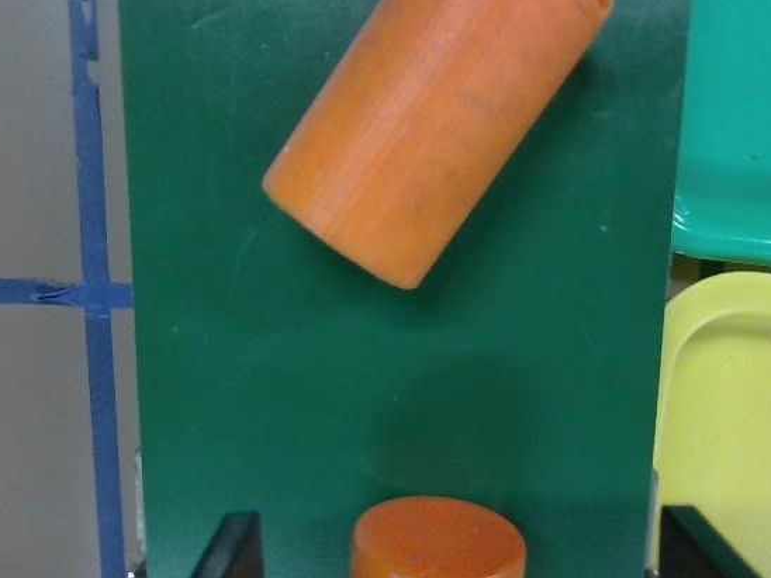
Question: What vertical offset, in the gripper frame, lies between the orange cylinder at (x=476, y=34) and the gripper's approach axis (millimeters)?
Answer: up 112

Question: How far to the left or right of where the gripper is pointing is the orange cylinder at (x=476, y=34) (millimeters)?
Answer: right 2

